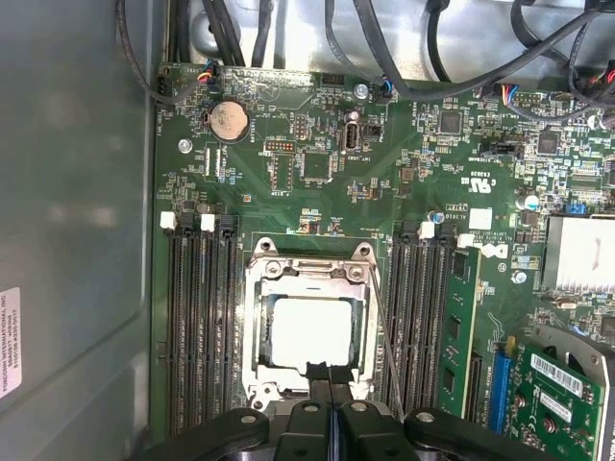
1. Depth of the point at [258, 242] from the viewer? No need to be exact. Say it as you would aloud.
two hundred fourteen millimetres
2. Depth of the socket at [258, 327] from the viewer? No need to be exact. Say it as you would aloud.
two hundred seventeen millimetres
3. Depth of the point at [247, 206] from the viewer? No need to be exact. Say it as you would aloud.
two hundred fourteen millimetres
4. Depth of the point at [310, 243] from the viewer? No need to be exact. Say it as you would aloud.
two hundred eighteen millimetres
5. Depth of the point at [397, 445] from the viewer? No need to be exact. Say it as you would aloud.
ninety-one millimetres
